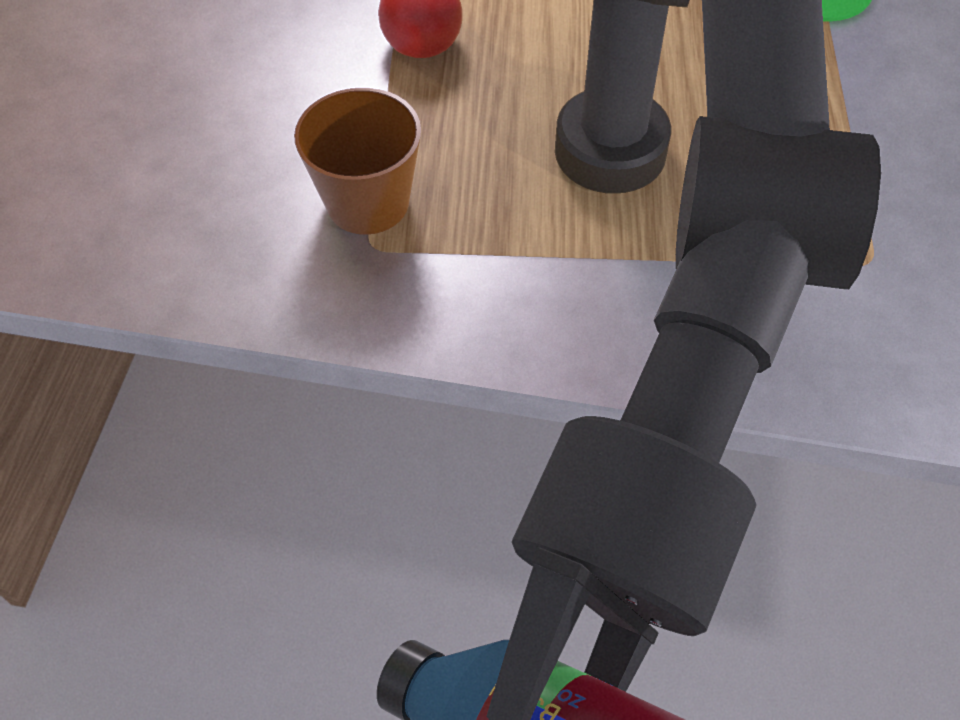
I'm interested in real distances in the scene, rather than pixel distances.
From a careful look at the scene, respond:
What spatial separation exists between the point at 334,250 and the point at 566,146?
19.1cm

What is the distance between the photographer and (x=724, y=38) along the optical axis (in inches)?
17.77

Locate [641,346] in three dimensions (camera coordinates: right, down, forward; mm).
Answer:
(113, -9, 738)

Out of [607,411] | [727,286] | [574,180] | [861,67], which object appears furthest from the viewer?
[861,67]

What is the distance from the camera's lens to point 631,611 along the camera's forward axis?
1.358ft

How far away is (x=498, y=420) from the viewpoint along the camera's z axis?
5.088 ft

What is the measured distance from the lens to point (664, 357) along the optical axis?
1.386 ft

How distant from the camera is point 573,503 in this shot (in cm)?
38.8

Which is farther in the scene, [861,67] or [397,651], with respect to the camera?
[861,67]

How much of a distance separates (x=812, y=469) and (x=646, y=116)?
2.862 feet

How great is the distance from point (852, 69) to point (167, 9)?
594 mm

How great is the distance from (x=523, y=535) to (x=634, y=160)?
0.452 m

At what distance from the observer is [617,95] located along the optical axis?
74.8cm

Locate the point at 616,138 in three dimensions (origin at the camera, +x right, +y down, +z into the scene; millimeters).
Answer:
(101, -164, 784)

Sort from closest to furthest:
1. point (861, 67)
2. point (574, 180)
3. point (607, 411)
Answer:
point (607, 411) → point (574, 180) → point (861, 67)

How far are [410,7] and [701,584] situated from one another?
1.975ft

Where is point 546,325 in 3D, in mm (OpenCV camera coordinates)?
(47, -24, 748)

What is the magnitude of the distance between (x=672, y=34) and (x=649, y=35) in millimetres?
219

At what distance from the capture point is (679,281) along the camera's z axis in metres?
0.435

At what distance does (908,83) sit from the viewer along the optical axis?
876 millimetres

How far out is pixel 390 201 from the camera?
0.762 m

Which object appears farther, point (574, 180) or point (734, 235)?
point (574, 180)

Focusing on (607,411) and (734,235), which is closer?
(734,235)
